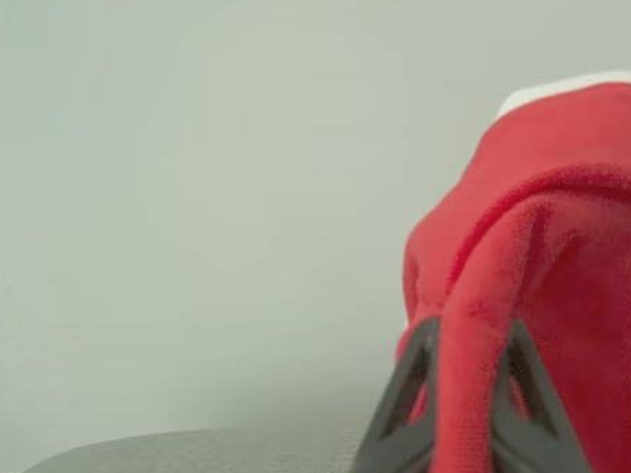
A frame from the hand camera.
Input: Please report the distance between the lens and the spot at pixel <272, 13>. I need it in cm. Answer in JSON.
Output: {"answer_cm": 38.5}
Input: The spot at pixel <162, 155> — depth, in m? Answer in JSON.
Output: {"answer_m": 0.480}
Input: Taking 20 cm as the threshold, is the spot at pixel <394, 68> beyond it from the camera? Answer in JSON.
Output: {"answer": true}
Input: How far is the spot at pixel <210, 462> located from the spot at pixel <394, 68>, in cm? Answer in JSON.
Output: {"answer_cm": 24.6}
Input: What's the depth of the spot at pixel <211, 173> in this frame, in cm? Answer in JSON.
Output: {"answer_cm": 47.8}
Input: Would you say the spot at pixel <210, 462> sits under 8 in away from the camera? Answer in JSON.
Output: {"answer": false}
